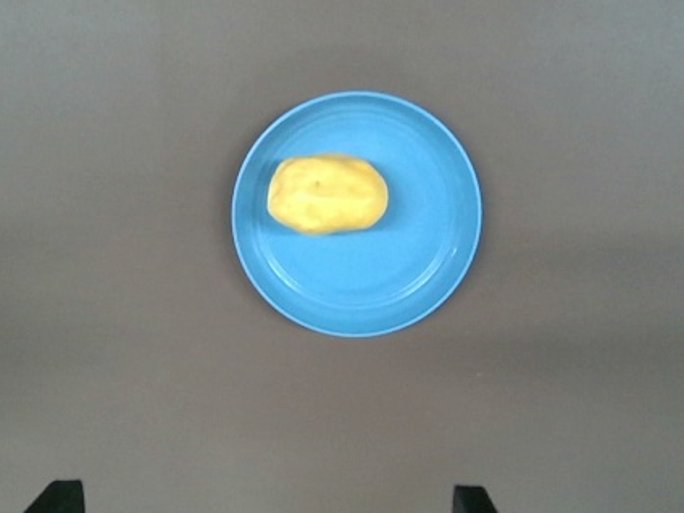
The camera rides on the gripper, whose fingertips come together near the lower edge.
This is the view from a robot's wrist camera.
[request] Fingertips to the plate at column 363, row 283, what's the distance?
[reply] 37.7 cm
[request] What three-part shift, in the hand's frame, reaches the yellow potato at column 320, row 194?
[reply] right 1.7 cm / up 8.1 cm / forward 30.8 cm
